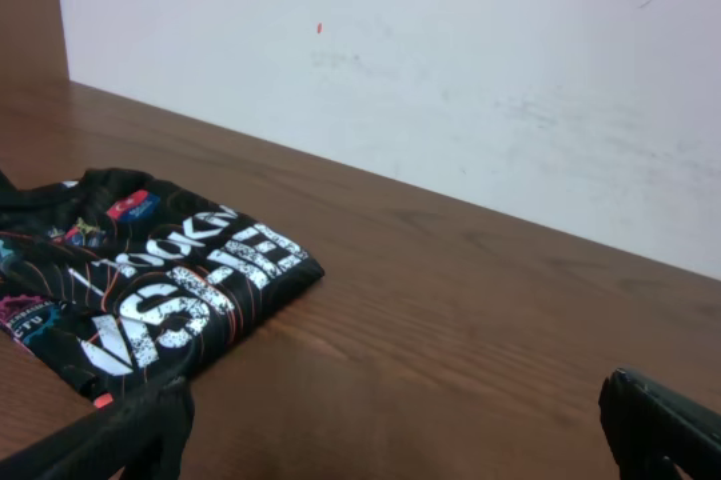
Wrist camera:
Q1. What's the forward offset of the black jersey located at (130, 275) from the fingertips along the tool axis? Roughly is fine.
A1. 0.17 metres

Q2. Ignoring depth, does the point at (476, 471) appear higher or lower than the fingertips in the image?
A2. lower

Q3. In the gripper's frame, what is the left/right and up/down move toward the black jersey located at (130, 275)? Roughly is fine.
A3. 0.18 metres to the left, then 0.07 metres down

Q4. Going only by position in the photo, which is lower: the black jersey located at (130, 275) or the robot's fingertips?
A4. the robot's fingertips

